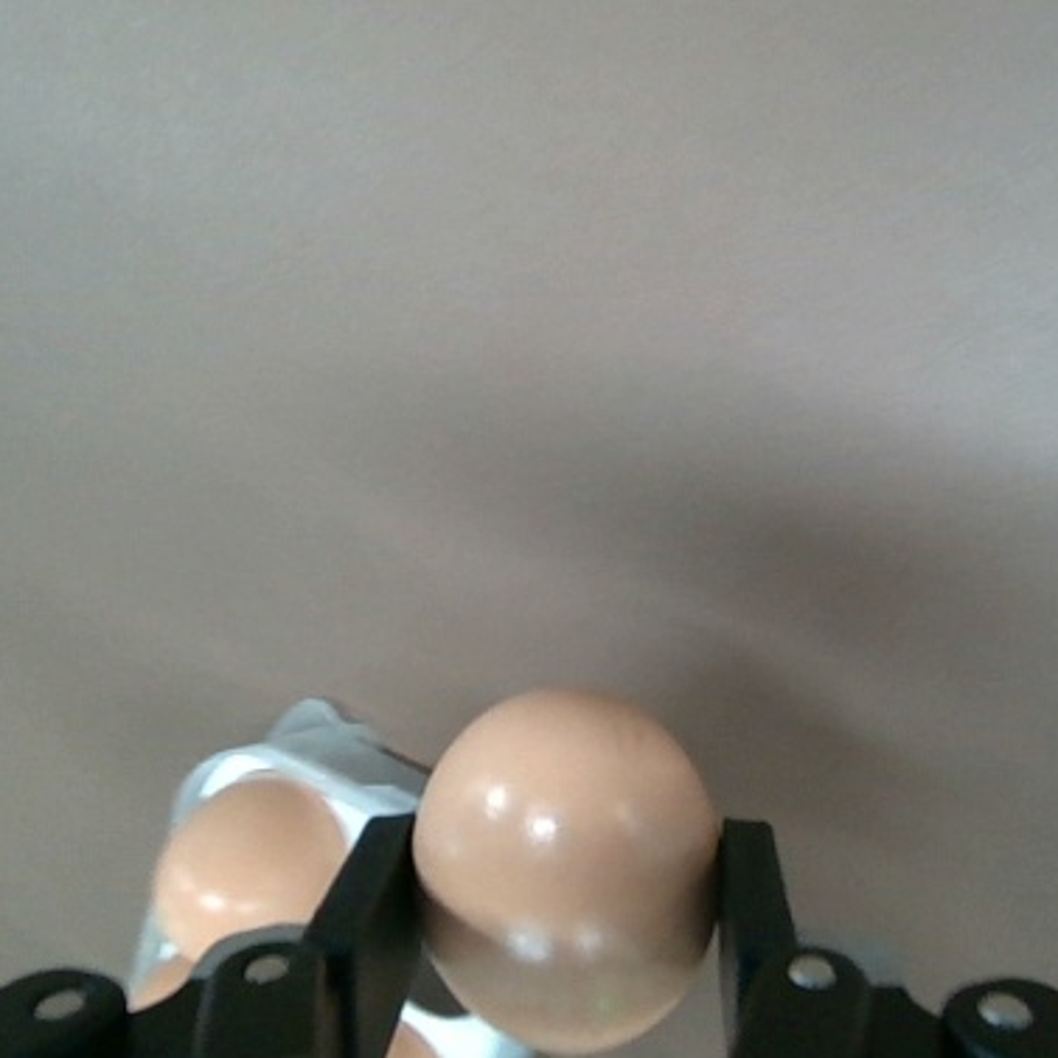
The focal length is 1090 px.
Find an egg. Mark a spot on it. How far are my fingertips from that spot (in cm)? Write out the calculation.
Where the fingertips would meet: pixel (575, 882), depth: about 16.4 cm
Egg: pixel (568, 826), depth: about 14.8 cm
Forward = object depth - fingertip depth = 14.8 - 16.4 = -1.6 cm
Right of the fingertips: about 0.0 cm
Down from the fingertips: about -1.4 cm
Distance = sqrt(forward^2 + right^2 + down^2) = sqrt((-1.6)^2 + 0.0^2 + (-1.4)^2) = 2.1 cm
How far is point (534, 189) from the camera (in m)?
0.273
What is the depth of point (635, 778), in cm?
15.3
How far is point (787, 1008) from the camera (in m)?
0.110
